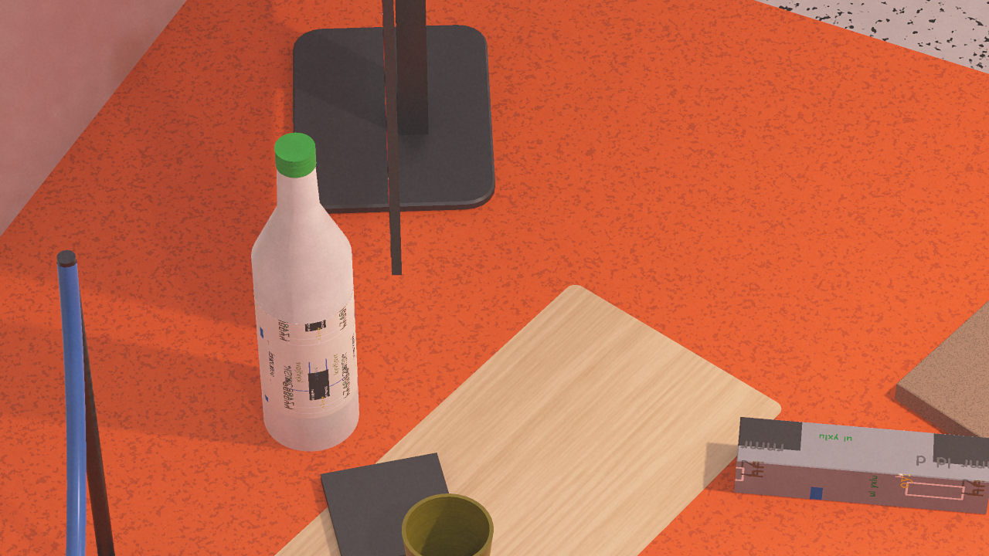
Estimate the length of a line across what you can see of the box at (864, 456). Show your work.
Actual span ≈ 5.9 cm
Edges: (860, 503), (867, 427)
Apparent span = √((867 - 860)² + (503 - 427)²) = 76 px
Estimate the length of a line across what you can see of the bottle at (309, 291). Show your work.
Actual span ≈ 7.5 cm
Edges: (254, 295), (353, 288)
Apparent span = √((353 - 254)² + (295 - 288)²) = 99 px
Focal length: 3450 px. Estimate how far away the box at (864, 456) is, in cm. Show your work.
Depth = focal length · actual span / apparent span = 3450 · 5.9 / 76 = 267.8 cm
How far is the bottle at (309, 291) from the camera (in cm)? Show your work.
Depth = focal length · actual span / apparent span = 3450 · 7.5 / 99 = 261.4 cm
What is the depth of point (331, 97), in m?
2.974
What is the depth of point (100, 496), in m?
2.503
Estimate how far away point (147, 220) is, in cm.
288.8
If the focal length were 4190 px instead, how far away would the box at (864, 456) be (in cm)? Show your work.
Depth = focal length · actual span / apparent span = 4190 · 5.9 / 76 = 325.3 cm
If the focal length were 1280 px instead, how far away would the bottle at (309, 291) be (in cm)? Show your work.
Depth = focal length · actual span / apparent span = 1280 · 7.5 / 99 = 97.0 cm
